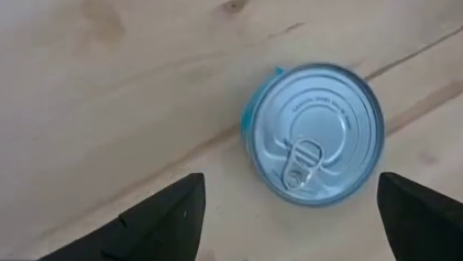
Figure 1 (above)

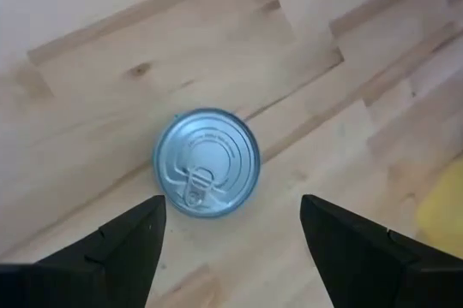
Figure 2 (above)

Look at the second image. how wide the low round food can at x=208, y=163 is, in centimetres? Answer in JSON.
{"answer_cm": 8.4}
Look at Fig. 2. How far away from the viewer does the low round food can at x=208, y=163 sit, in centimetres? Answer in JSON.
{"answer_cm": 21.6}
